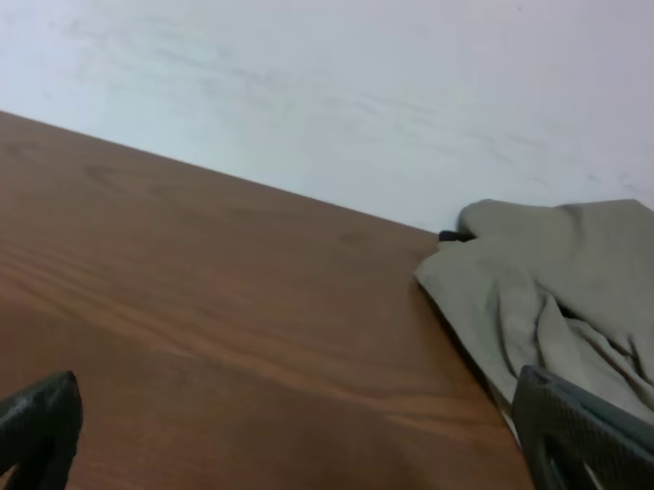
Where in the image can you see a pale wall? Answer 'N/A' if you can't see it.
[337, 82]
